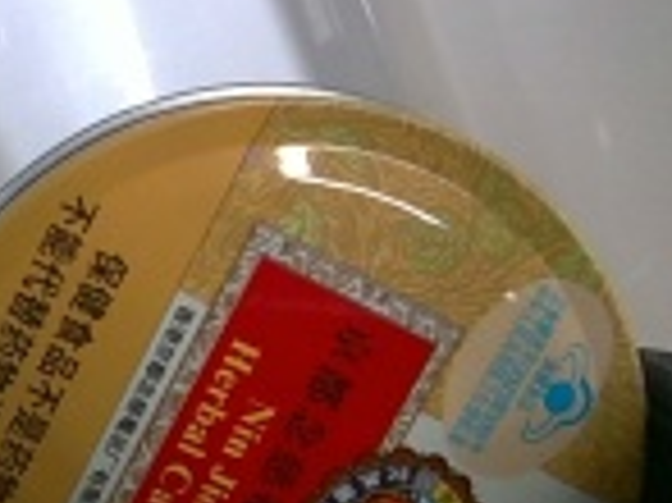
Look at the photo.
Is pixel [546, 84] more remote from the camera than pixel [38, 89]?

Yep

